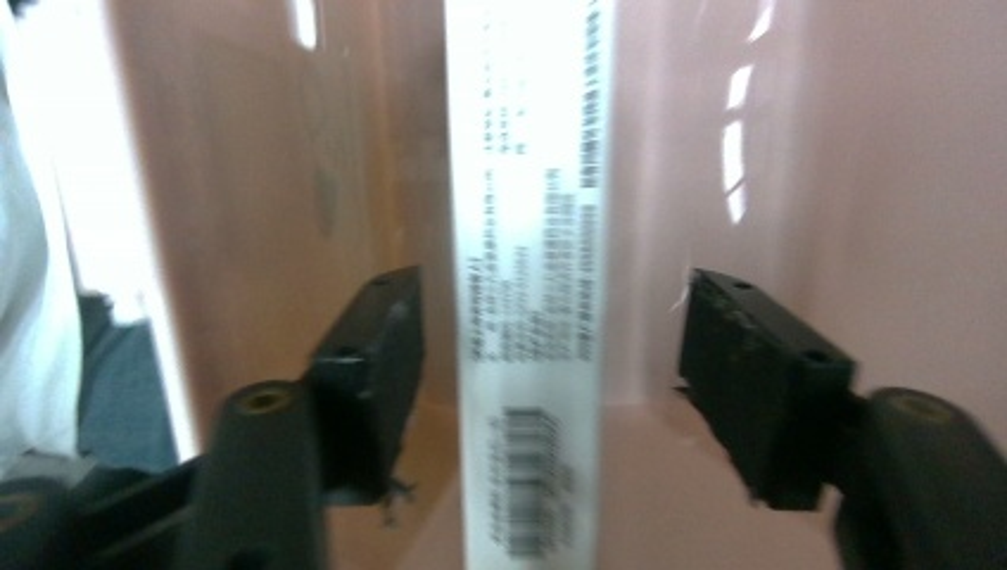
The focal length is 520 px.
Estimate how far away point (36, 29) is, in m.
0.184
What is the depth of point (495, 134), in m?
0.074
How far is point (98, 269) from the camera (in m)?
0.224
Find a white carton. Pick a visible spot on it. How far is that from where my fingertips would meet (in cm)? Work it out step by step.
Where the fingertips would meet: pixel (543, 314), depth ≈ 11.2 cm
White carton: pixel (530, 295), depth ≈ 8.2 cm
Ahead = object depth - fingertip depth = 8.2 - 11.2 = -3.0 cm
Right of the fingertips ≈ -0.4 cm
Down from the fingertips ≈ -0.5 cm
Distance = √(ahead² + right² + down²) = √((-3.0)² + (-0.4)² + (-0.5)²) = 3.1 cm
